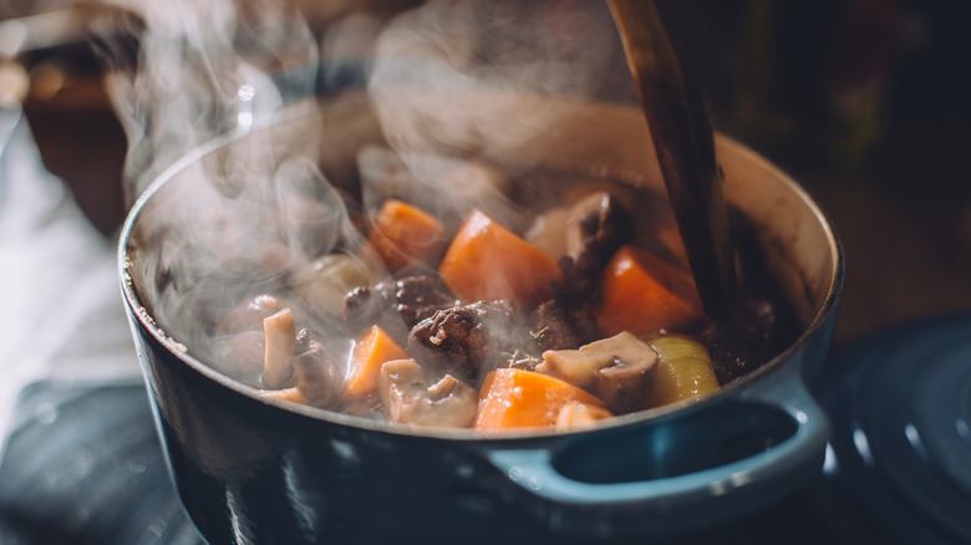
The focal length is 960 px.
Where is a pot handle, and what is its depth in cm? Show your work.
Pixel: (692, 483)
Opposite edges: (513, 480), (827, 431)
Apparent span = √((827 - 513)² + (480 - 431)²) = 318 px
True span ≈ 8.4 cm
Distance = focal length · true span / apparent span = 960 · 8.4 / 318 = 25.4 cm
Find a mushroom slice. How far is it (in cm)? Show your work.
Pixel: (608, 370)
Opposite edges: (543, 361), (652, 376)
Apparent span = √((652 - 543)² + (376 - 361)²) = 110 px
True span ≈ 4.0 cm
Distance = focal length · true span / apparent span = 960 · 4.0 / 110 = 34.9 cm
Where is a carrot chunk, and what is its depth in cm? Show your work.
Pixel: (525, 400)
Opposite edges: (479, 402), (595, 396)
Apparent span = √((595 - 479)² + (402 - 396)²) = 116 px
True span ≈ 4.1 cm
Distance = focal length · true span / apparent span = 960 · 4.1 / 116 = 33.9 cm
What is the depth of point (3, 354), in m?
0.477
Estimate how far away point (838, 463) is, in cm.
38.1
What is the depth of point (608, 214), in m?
0.444
